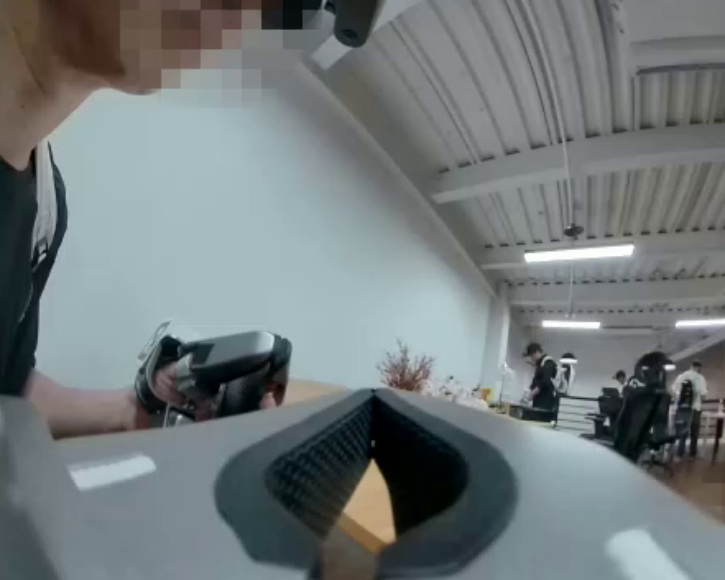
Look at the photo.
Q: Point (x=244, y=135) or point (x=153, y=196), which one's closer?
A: Point (x=153, y=196).
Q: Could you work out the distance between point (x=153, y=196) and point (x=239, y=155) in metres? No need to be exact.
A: 0.5 metres.
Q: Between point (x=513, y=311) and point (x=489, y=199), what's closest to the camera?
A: Point (x=489, y=199).
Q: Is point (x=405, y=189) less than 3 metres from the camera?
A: Yep.
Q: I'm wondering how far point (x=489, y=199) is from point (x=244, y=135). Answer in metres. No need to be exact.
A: 2.6 metres.
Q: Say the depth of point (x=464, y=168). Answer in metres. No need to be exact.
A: 2.3 metres.
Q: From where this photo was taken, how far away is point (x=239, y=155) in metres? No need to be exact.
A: 1.2 metres.
